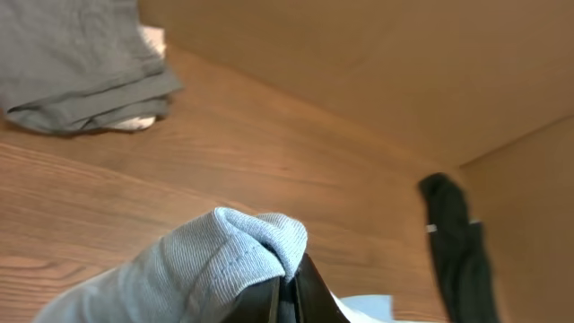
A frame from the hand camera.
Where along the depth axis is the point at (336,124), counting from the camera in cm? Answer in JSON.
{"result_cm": 88.2}
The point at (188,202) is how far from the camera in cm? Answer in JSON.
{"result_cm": 55.3}
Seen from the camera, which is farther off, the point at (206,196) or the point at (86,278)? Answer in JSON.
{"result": "point at (206,196)"}
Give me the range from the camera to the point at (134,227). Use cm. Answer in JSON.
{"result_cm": 48.8}
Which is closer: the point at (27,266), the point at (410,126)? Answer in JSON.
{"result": "point at (27,266)"}
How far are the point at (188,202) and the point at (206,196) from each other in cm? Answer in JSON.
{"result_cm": 3.7}
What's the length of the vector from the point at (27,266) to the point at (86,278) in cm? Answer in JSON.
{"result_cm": 7.4}
